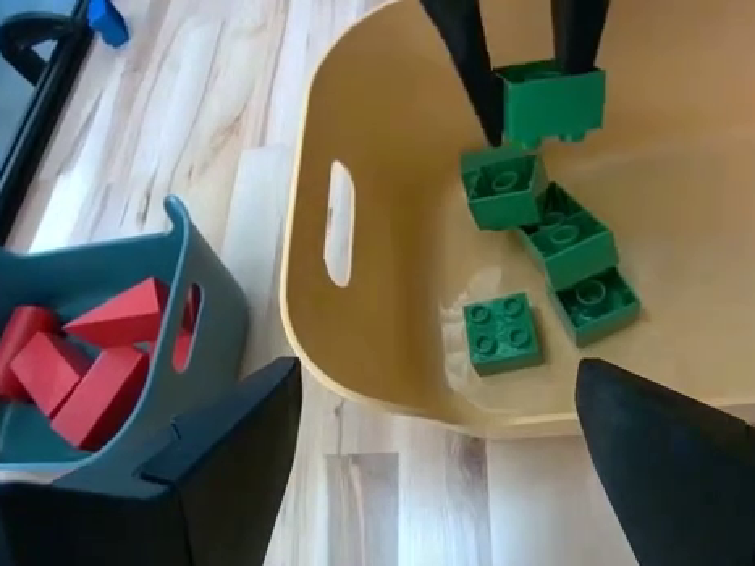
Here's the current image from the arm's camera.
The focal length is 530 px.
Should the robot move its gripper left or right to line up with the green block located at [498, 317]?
right
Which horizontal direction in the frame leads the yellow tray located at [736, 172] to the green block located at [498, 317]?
left
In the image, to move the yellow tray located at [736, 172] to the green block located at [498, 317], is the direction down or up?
down
